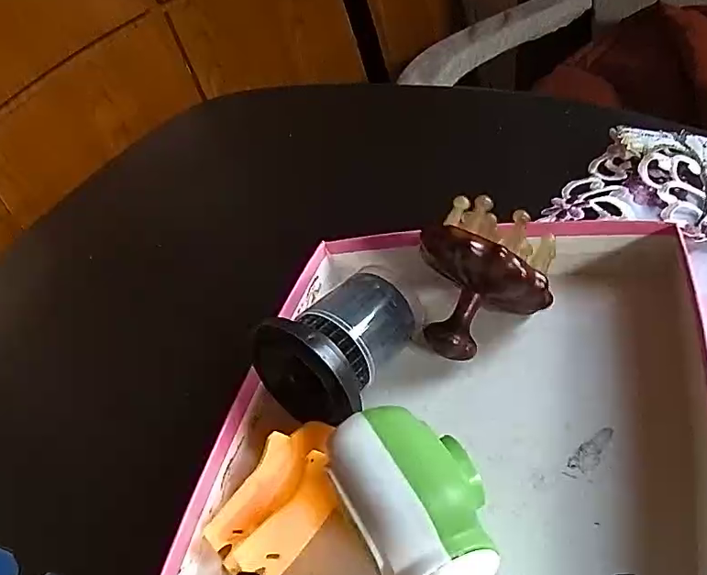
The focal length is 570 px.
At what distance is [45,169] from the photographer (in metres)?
0.788

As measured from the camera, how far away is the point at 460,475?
0.157 metres

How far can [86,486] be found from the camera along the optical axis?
0.917 ft

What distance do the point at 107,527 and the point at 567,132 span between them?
39.6 cm

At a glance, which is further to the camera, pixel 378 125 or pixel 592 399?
pixel 378 125

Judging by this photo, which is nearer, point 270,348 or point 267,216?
point 270,348

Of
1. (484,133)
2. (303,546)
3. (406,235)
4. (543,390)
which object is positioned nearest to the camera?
(303,546)

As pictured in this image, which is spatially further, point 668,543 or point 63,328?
point 63,328

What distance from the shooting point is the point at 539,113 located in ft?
1.415

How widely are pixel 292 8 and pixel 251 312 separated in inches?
35.43

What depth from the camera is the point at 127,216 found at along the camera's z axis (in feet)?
1.822

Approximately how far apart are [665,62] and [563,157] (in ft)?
1.248

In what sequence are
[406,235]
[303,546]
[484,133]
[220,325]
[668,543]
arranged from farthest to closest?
[484,133], [220,325], [406,235], [303,546], [668,543]

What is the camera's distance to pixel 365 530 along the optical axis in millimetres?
152

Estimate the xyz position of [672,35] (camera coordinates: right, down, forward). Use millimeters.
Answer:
(381, -354, 594)

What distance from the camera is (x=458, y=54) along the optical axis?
0.671 meters

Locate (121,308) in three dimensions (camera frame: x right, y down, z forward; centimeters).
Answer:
(-17.8, 0.8, 41.1)

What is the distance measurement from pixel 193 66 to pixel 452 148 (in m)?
0.693

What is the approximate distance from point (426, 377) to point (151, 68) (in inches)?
33.51

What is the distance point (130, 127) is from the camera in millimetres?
882

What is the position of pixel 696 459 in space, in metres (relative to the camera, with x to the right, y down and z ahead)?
(0.123, 0.057, 0.169)

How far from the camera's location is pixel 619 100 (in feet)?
2.070

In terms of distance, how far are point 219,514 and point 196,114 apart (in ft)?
2.237
